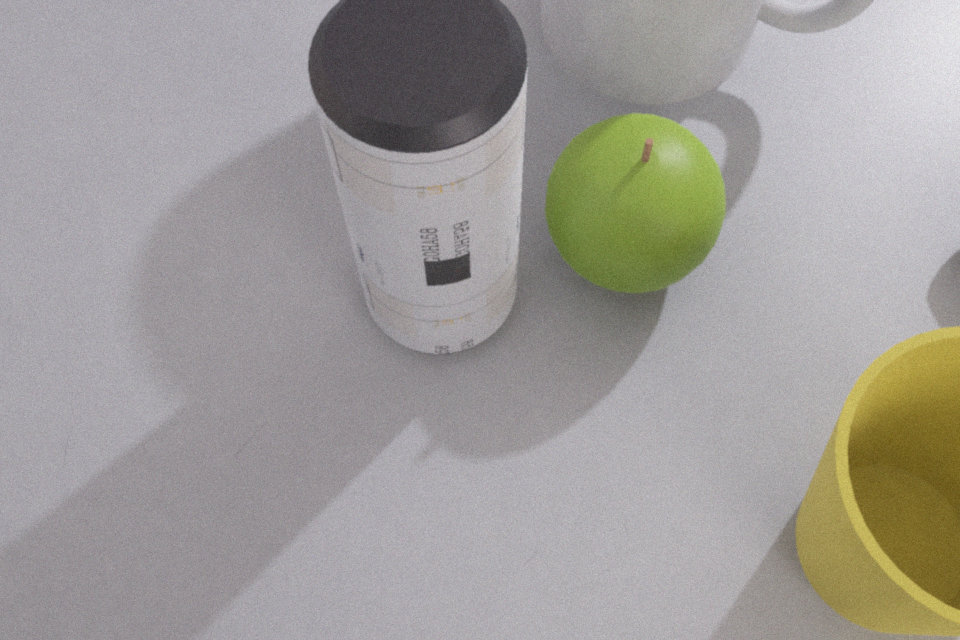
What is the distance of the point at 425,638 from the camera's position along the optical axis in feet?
1.069

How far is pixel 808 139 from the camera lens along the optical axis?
39.8cm

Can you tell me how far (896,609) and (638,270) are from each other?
0.410 feet

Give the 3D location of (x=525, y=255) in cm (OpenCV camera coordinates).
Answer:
(1.6, -2.3, 37.9)

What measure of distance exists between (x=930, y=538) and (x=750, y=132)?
0.160 metres

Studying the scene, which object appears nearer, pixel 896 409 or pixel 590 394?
pixel 896 409

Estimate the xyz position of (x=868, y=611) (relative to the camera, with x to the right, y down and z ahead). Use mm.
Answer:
(109, 81, 295)

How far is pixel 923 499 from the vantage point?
338mm

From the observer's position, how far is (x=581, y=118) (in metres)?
0.403

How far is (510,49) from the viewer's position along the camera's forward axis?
251 millimetres

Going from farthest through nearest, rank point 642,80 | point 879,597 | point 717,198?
point 642,80
point 717,198
point 879,597

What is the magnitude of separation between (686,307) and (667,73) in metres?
0.088

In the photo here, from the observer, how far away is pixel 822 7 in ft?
1.238

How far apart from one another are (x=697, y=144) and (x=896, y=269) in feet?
0.308

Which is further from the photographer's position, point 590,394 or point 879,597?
point 590,394

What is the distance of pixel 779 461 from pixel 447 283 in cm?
12.8

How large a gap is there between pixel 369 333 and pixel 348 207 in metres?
0.086

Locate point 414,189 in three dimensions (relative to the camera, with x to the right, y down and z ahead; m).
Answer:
(-0.016, -0.032, 0.260)

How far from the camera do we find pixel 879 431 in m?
0.320

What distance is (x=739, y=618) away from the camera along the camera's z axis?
327 mm

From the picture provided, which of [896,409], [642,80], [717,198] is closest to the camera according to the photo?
[896,409]

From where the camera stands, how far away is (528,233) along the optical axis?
38.3 cm

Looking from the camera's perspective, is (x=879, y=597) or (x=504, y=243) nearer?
(x=879, y=597)
